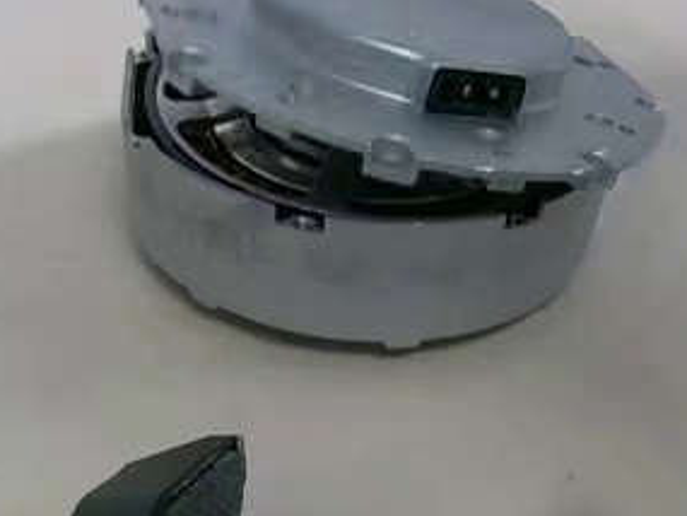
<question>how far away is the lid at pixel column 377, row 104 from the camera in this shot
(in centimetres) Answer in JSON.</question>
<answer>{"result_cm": 15}</answer>
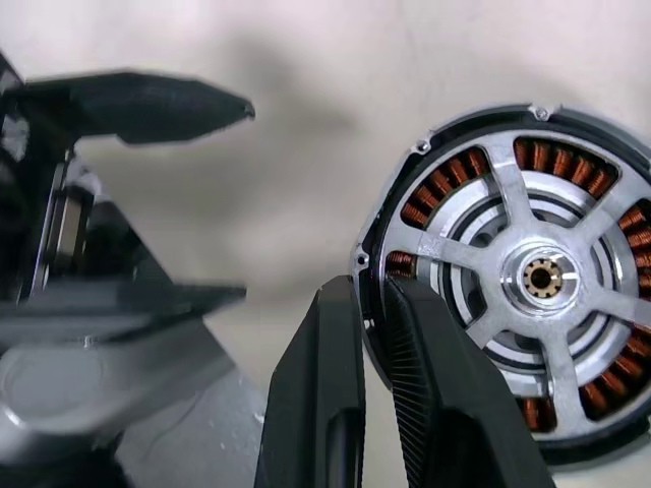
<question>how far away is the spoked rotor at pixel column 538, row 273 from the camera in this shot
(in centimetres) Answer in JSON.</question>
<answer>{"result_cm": 9}</answer>
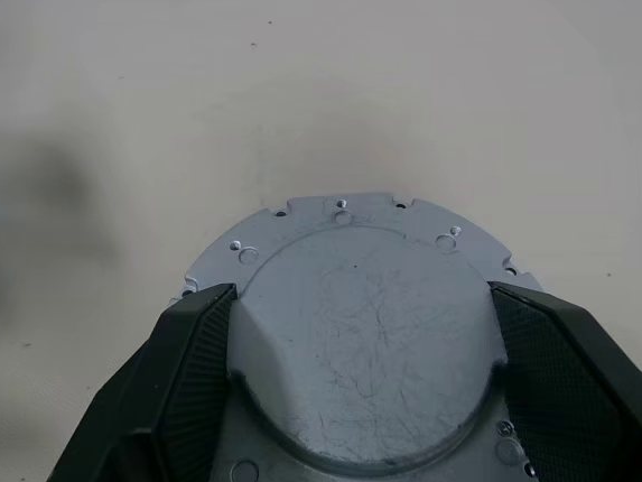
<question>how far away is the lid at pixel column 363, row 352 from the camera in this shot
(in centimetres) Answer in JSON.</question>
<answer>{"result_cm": 9}</answer>
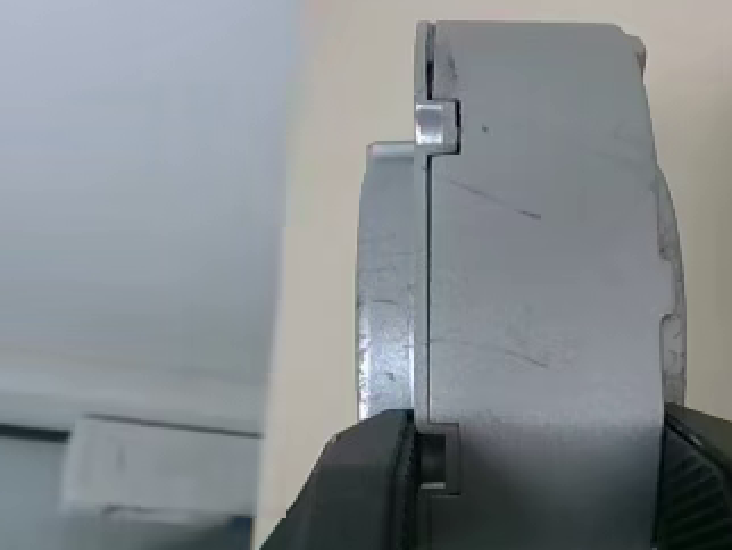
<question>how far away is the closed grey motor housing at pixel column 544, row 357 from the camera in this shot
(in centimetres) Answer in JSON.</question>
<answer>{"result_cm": 9}</answer>
